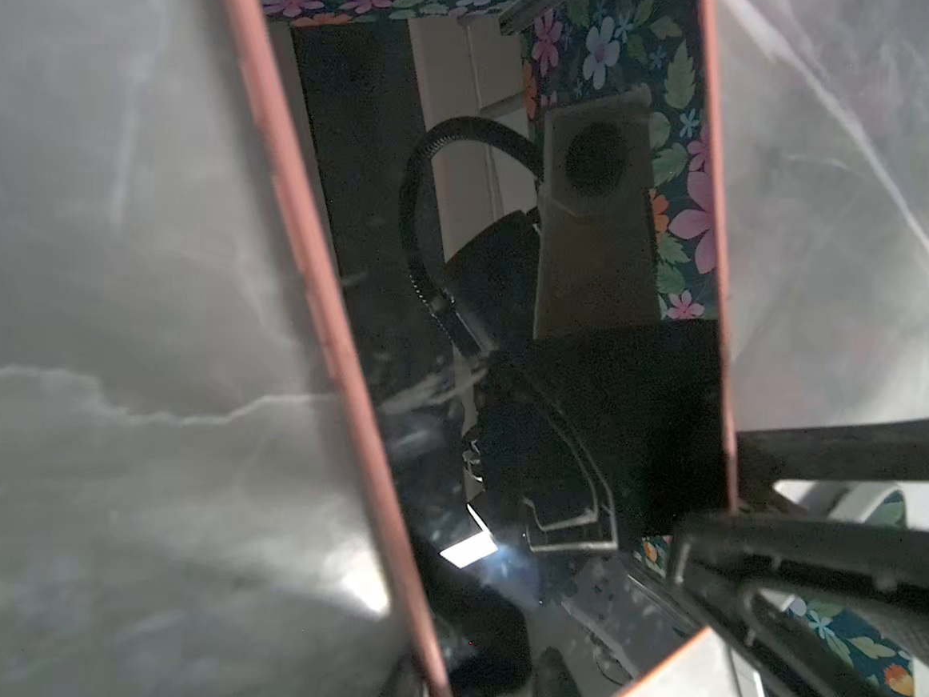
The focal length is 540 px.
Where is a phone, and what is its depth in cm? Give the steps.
Location: (500, 518)
Opposite edges: (321, 341), (722, 243)
Span in pixels = √((722 − 321)² + (341 − 243)²) = 413 px
Physical span ≈ 6.9 cm
Distance from the camera = focal length × physical span ÷ span in pixels = 540 × 6.9 ÷ 413 = 9.0 cm
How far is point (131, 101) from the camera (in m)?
0.063
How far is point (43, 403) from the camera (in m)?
0.064
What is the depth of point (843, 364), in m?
0.150
